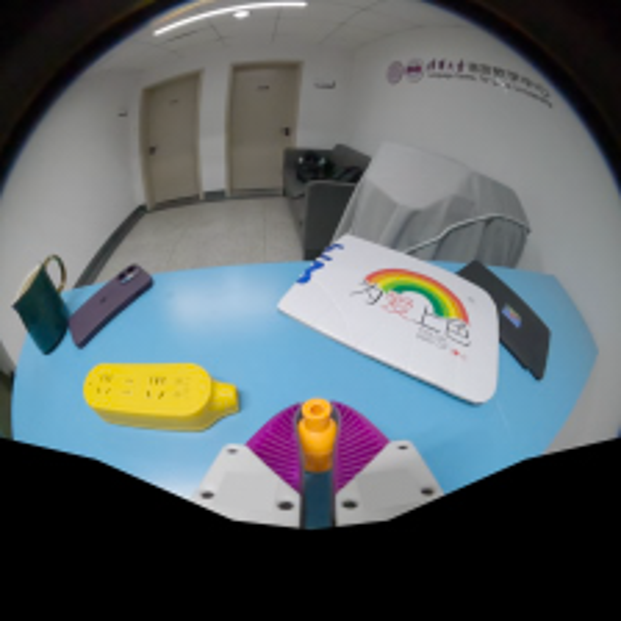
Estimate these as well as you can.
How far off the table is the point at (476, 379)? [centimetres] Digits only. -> 1.6
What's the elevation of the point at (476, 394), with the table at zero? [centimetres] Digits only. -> 1.6
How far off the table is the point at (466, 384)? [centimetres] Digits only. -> 1.5
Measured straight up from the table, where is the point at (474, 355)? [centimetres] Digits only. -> 1.8
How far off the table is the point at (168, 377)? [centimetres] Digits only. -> 3.2
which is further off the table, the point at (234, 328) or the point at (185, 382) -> point at (185, 382)
